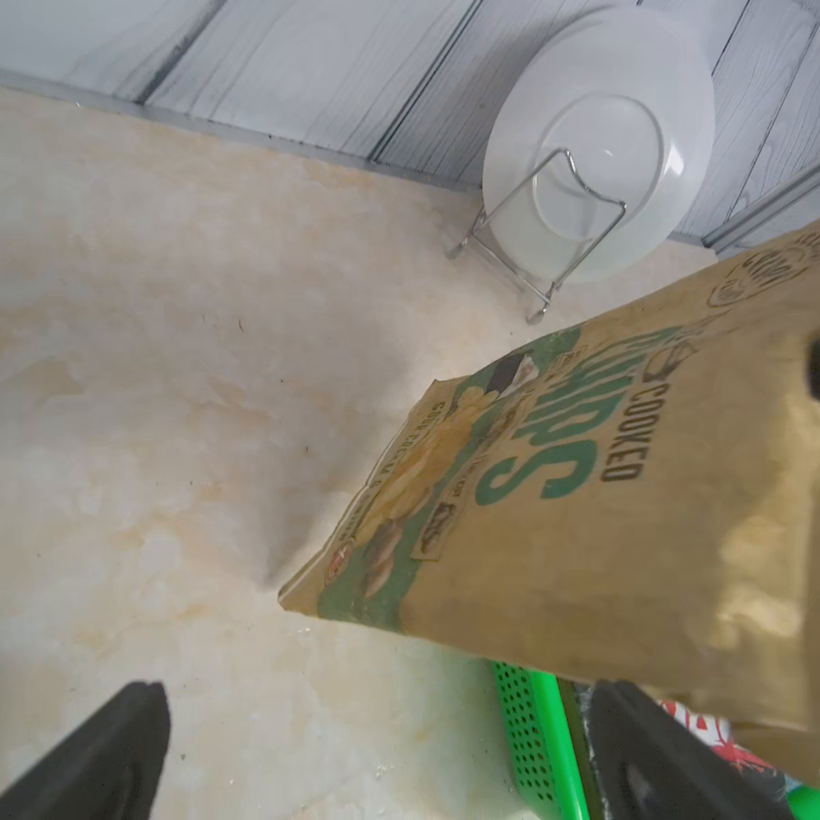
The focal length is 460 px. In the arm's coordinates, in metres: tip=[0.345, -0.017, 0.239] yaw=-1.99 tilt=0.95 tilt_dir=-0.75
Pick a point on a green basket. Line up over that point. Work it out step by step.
Green basket: pixel (534, 698)
Spot straight below the gripper: (216, 662)
Offset right in the picture ≈ 0.170 m
Offset up in the picture ≈ -0.018 m
Picture right, in the arm's axes = (cos(yaw), sin(yaw)) = (cos(-1.99), sin(-1.99)) = (-0.407, -0.913)
Picture up, in the arm's axes = (-sin(yaw), cos(yaw)) = (0.913, -0.407)
Move = offset right * picture right + offset up * picture up = 0.170 * (-0.407, -0.913) + (-0.018) * (0.913, -0.407) = (-0.086, -0.148) m
New position = tip + move = (0.345, -0.017) + (-0.086, -0.148) = (0.259, -0.165) m
Length of the move = sqrt((-0.086)^2 + (-0.148)^2) = 0.171 m
Lined up before the move (within 0.02 m)? 0.171 >= 0.02, so no
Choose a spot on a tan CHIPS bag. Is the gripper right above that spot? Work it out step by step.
Tan CHIPS bag: pixel (616, 505)
Spot straight below the gripper: (216, 662)
Offset right in the picture ≈ 0.069 m
Offset up in the picture ≈ 0.042 m
Picture right, in the arm's axes = (cos(yaw), sin(yaw)) = (cos(-1.99), sin(-1.99)) = (-0.407, -0.913)
Picture up, in the arm's axes = (-sin(yaw), cos(yaw)) = (0.913, -0.407)
Move = offset right * picture right + offset up * picture up = 0.069 * (-0.407, -0.913) + 0.042 * (0.913, -0.407) = (0.010, -0.080) m
New position = tip + move = (0.345, -0.017) + (0.010, -0.080) = (0.355, -0.097) m
Length of the move = sqrt(0.010^2 + (-0.080)^2) = 0.081 m
Lined up (within 0.02 m)? 0.081 >= 0.02, so no
